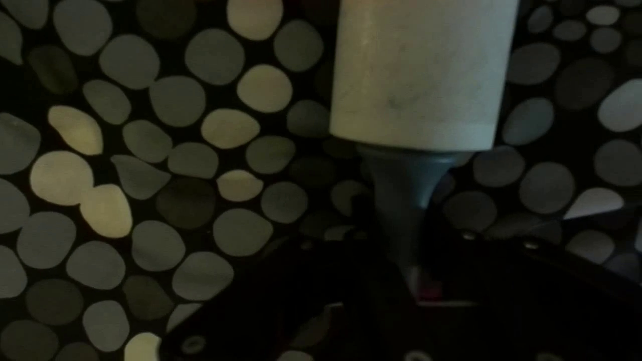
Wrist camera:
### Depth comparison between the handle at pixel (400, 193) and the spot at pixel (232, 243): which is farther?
The spot at pixel (232, 243) is further.

